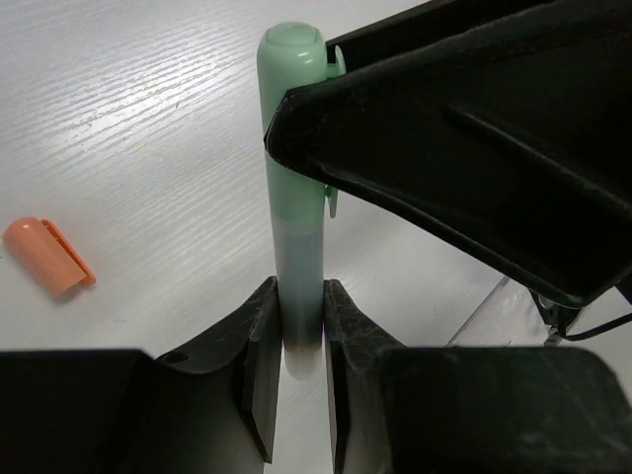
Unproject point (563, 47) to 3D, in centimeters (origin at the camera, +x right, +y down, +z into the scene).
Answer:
(4.2, -3.4, 6.6)

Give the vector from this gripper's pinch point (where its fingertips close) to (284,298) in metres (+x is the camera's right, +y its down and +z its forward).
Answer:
(-0.004, 0.001, -0.032)

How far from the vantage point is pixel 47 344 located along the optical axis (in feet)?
0.644

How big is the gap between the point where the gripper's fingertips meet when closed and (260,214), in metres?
0.117

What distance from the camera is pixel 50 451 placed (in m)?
0.030

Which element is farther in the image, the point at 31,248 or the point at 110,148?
the point at 110,148

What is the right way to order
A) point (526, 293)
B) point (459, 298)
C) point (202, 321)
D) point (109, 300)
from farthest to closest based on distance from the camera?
point (526, 293) → point (459, 298) → point (202, 321) → point (109, 300)

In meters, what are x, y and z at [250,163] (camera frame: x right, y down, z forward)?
(-0.045, -0.052, 0.254)

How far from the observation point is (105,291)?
21.0 cm

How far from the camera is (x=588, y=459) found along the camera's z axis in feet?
0.098

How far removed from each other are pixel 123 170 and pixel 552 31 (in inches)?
8.42

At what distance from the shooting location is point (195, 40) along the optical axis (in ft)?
0.786

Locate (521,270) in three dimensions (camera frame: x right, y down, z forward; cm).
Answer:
(4.6, 0.6, 8.6)

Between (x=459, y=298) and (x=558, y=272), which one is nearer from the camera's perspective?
(x=558, y=272)

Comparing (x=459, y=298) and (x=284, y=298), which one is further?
(x=459, y=298)

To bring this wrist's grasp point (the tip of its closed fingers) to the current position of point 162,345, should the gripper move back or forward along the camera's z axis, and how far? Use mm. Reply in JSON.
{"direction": "forward", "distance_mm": 73}

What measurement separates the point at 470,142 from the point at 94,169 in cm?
20.5

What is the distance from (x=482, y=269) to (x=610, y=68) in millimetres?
314

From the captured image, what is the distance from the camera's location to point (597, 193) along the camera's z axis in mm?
78

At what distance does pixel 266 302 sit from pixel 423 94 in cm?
7.0

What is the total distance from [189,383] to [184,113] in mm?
226

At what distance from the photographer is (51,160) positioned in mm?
201

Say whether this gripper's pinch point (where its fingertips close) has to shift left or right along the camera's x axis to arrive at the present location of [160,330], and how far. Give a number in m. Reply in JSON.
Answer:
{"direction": "left", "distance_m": 0.086}

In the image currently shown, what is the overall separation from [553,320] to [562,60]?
40.5 cm

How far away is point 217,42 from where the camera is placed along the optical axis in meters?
0.247

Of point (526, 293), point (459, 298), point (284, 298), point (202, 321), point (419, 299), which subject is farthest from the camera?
point (526, 293)

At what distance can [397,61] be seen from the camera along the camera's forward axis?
7.2 centimetres
